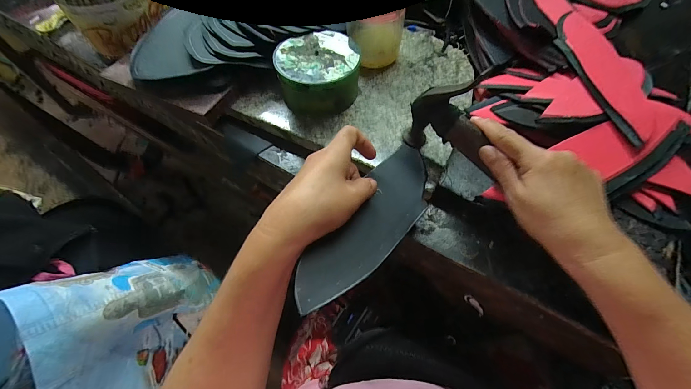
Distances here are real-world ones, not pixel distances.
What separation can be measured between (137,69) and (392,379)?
477mm

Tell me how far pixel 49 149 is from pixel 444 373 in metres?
0.95

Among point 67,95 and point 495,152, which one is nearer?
point 495,152

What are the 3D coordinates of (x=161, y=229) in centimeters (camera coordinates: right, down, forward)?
(-68.6, 12.9, 108.5)

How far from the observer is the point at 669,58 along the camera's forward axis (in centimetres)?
44.4

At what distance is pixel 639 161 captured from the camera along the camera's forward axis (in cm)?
30.4

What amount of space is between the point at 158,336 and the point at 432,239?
383mm

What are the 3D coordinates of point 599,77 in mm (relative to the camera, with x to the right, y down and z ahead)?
(291, -133, 334)

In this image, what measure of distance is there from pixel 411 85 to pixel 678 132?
0.967 feet

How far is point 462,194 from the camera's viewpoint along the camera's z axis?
33.1cm

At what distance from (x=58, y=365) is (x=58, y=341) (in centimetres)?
2.2

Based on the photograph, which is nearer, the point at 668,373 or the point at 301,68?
the point at 668,373

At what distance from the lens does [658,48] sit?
463mm

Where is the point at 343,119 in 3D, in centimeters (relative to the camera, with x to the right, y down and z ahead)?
(-0.3, -9.5, 36.8)

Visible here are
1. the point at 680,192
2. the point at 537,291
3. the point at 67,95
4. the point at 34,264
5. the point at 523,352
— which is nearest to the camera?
the point at 537,291

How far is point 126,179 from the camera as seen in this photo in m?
1.21

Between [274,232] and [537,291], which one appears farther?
[537,291]

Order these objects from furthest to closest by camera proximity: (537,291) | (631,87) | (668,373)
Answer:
(631,87) > (537,291) > (668,373)

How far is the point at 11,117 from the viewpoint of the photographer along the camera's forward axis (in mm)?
743

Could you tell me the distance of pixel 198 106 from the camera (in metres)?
0.35

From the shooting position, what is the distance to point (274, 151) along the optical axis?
1.207 ft

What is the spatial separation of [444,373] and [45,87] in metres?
1.81

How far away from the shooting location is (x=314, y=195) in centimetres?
22.1
